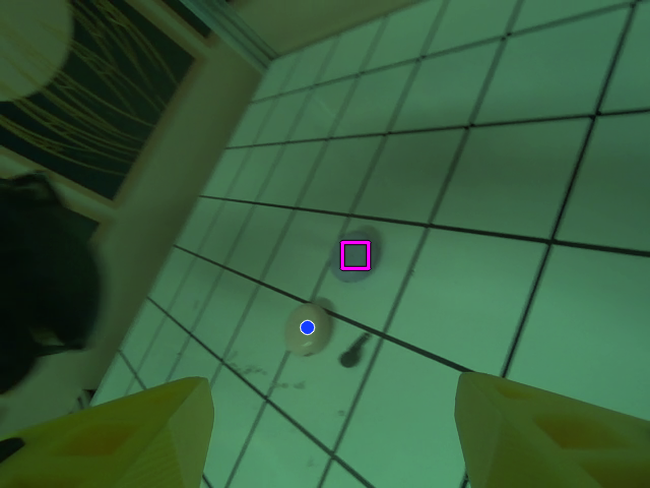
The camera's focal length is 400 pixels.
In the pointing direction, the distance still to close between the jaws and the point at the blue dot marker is 22.4 centimeters.
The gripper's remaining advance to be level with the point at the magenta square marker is 25.2 centimeters.
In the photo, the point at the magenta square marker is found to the right of the gripper.
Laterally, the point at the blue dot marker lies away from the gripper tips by 1.9 centimeters to the left.
